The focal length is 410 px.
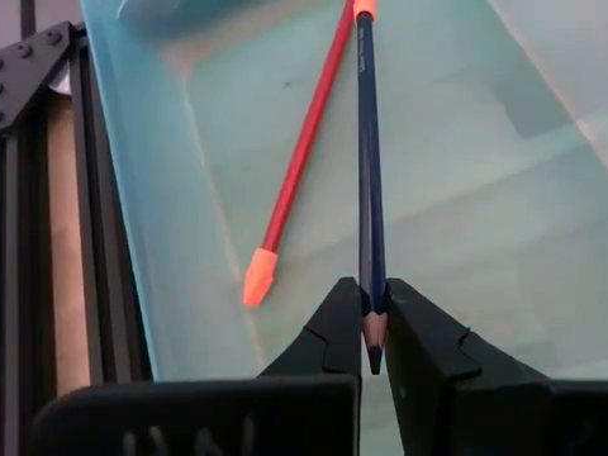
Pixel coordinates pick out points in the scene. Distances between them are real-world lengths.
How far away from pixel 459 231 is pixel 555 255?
3.9 centimetres

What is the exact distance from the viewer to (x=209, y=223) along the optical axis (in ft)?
0.672

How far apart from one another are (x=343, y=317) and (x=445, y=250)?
0.342ft

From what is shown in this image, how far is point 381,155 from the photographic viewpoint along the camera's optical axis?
193 millimetres

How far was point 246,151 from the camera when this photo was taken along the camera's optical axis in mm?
214

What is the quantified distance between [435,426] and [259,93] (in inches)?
7.81

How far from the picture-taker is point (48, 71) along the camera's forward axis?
252 millimetres

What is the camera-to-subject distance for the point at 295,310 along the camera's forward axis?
18.1 centimetres

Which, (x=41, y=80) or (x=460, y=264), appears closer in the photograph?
(x=460, y=264)

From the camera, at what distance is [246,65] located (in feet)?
0.759

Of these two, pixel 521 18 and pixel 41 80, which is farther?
pixel 41 80

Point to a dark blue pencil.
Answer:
(365, 190)

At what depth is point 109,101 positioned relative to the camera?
0.171 meters

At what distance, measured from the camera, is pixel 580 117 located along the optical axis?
6.76 inches

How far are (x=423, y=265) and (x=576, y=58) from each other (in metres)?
0.122

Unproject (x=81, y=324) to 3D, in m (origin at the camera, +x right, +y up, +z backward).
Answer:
(-0.109, -0.048, -0.209)

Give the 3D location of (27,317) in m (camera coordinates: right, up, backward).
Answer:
(-0.132, -0.043, -0.205)

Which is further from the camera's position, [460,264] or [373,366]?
[460,264]
